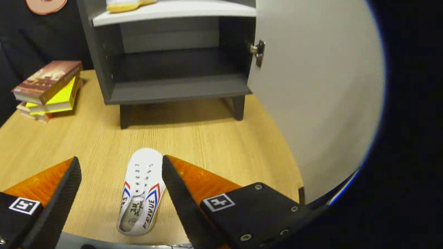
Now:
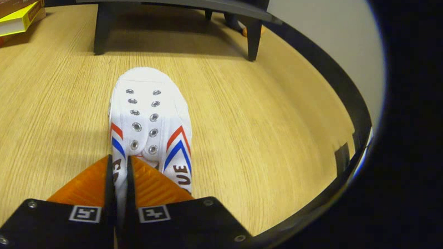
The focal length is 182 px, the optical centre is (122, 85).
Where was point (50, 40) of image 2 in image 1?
[90, 112]
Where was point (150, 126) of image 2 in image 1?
[144, 182]
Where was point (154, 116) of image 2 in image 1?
[147, 177]
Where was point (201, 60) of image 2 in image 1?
[195, 127]
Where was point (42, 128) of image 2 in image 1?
[92, 178]
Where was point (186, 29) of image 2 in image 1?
hidden
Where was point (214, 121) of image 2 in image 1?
hidden
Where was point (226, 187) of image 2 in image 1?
hidden
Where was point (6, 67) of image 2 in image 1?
[63, 135]
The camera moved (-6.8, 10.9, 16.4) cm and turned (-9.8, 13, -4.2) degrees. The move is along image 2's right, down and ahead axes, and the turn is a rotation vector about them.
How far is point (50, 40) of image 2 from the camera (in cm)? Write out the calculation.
Same point in image 1: (90, 112)
Lens distortion: too large to triangulate
Depth ≈ 37.4 cm
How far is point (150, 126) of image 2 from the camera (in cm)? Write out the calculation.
Same point in image 1: (144, 182)
Lens distortion: too large to triangulate
Depth ≈ 15.5 cm
